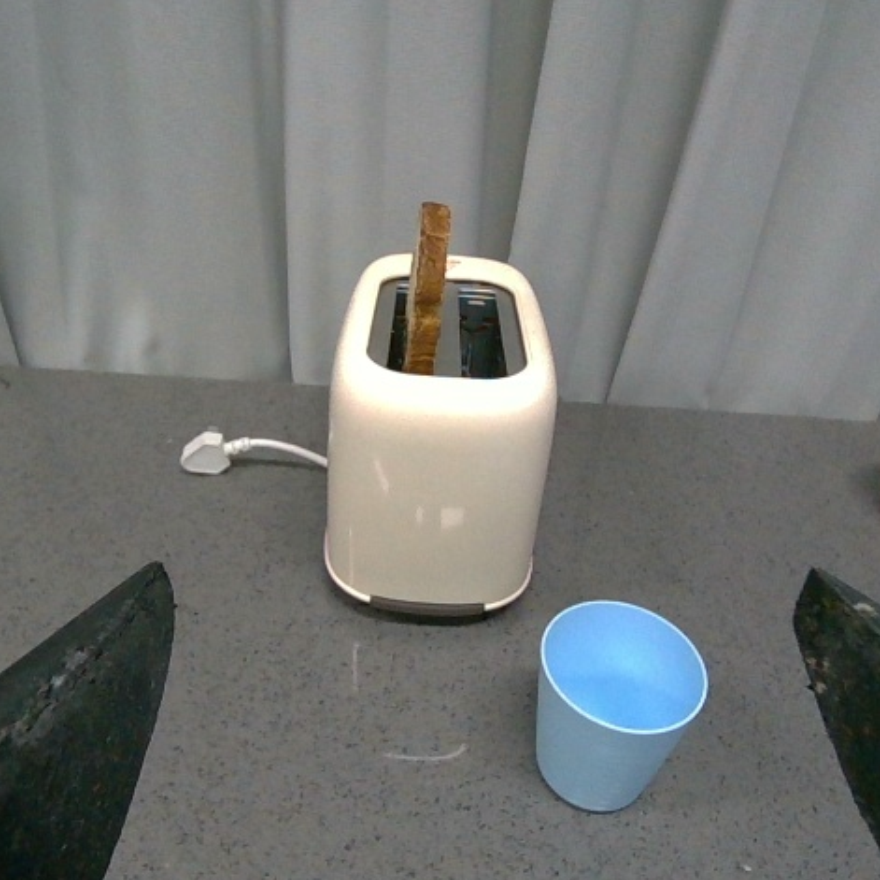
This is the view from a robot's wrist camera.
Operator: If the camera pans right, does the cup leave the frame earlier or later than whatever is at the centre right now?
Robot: later
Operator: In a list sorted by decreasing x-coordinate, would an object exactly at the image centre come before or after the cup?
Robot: after
